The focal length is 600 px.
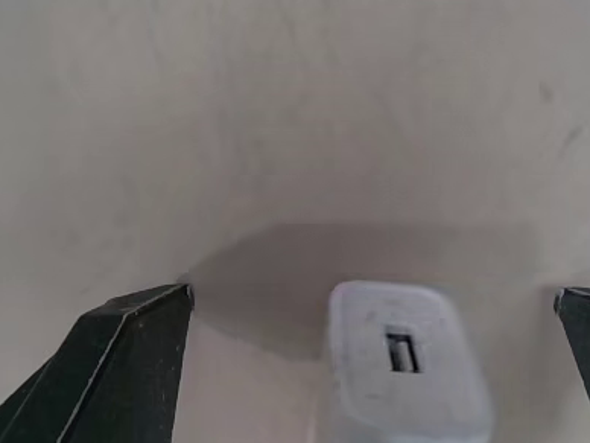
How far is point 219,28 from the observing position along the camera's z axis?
9.4 centimetres

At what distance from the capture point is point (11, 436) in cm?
6.1

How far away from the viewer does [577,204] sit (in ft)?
0.331

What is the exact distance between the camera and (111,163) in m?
0.100

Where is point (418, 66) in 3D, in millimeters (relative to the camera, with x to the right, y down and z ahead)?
(20, -24, 94)

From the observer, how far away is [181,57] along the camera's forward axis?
95 millimetres

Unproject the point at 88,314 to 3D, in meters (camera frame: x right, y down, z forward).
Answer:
(-0.026, 0.012, 0.078)

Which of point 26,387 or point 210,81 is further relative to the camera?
point 210,81

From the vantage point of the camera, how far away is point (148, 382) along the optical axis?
0.082m

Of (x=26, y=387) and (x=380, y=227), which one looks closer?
(x=26, y=387)

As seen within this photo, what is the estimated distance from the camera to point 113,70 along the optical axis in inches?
3.79

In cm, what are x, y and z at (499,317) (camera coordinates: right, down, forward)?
(3.8, 1.8, 10.8)

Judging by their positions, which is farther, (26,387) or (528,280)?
(528,280)

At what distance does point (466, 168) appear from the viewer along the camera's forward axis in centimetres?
9.9

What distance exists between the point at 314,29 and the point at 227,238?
0.121ft

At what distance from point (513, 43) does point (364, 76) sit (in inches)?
0.94

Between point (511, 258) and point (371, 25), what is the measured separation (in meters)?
0.047

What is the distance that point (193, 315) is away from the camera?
0.355ft

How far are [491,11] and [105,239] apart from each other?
0.073 meters

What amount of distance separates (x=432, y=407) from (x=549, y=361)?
0.046 m

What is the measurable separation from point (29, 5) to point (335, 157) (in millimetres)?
52
